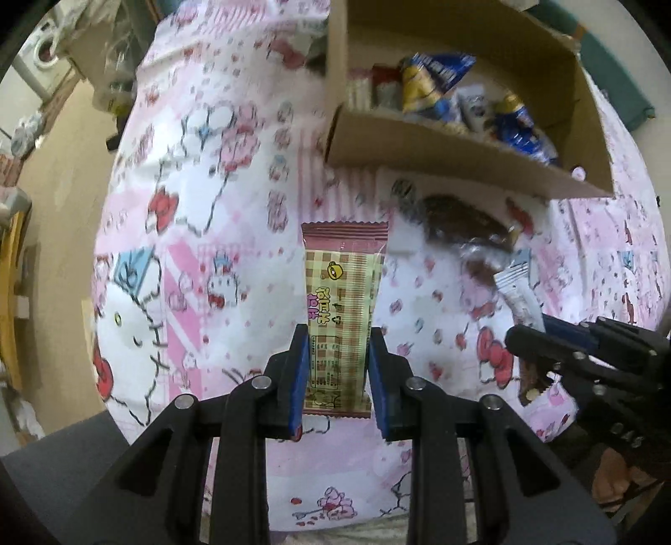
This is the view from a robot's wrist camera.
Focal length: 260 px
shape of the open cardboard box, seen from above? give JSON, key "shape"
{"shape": "rectangular"}
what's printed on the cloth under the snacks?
Hello Kitty characters
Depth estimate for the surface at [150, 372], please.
Approx. 5.5in.
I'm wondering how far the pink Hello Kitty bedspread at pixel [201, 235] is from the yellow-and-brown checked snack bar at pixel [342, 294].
Approx. 4.6in.
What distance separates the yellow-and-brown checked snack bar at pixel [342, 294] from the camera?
Approx. 4.2in.
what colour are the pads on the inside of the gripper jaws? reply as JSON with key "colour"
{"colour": "blue"}
